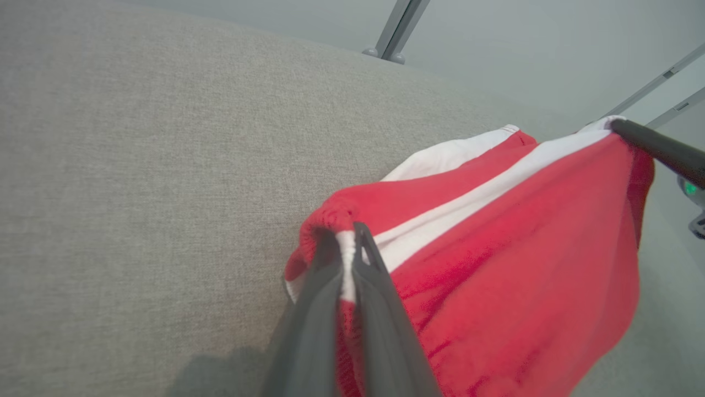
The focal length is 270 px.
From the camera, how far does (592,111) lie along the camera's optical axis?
974mm

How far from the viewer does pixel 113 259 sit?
113 mm

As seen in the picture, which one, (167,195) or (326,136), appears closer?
(167,195)

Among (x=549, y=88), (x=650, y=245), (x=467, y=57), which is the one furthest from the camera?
(x=549, y=88)

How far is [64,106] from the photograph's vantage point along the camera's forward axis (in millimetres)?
140

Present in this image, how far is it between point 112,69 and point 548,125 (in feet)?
1.703

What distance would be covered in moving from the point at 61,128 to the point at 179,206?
7.6 cm

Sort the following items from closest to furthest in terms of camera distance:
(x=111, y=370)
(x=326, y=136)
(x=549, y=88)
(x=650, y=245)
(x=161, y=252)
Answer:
(x=111, y=370)
(x=161, y=252)
(x=326, y=136)
(x=650, y=245)
(x=549, y=88)

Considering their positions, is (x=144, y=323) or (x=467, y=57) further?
(x=467, y=57)

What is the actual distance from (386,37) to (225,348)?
2.172ft

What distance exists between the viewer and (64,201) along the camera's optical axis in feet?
0.381

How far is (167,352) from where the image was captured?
0.105 m

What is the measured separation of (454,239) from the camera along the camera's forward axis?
14.8 cm

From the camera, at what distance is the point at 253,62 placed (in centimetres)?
21.9

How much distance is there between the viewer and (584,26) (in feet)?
2.132

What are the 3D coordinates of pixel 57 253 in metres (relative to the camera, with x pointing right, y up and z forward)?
(-0.123, -0.017, 0.106)

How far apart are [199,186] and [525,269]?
18.8 cm

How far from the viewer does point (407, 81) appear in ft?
1.008

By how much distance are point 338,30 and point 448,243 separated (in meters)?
0.560

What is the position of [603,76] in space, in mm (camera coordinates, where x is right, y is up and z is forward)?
(800, 431, 824)

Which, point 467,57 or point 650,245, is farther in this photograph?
point 467,57

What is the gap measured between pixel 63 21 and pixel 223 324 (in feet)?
0.802

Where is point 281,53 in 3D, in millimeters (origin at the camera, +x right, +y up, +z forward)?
(-66, 145, 246)
